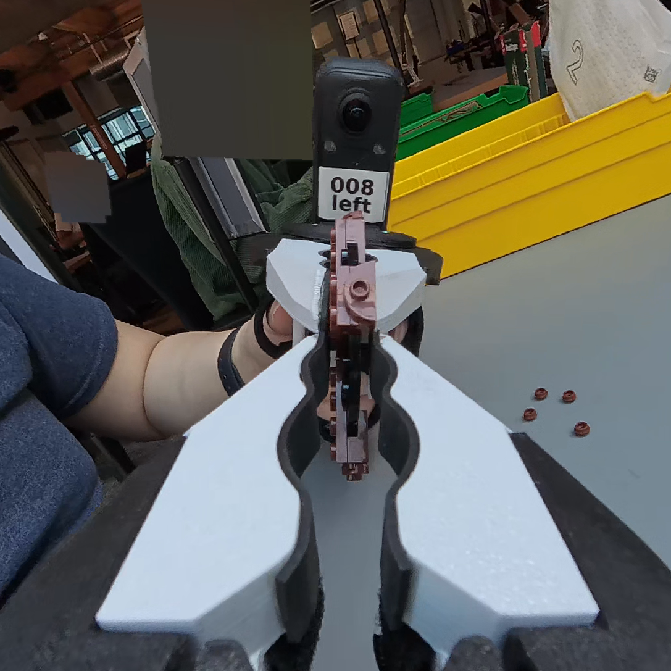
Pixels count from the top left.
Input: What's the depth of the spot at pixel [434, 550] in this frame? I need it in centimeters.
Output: 6.9 cm.
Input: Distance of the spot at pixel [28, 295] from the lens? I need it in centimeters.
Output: 38.7 cm.
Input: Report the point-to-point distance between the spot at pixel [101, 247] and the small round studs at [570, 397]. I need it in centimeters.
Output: 243.4 cm.
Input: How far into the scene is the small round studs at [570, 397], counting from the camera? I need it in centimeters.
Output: 28.9 cm.
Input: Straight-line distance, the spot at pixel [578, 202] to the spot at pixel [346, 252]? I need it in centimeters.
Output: 44.5 cm.
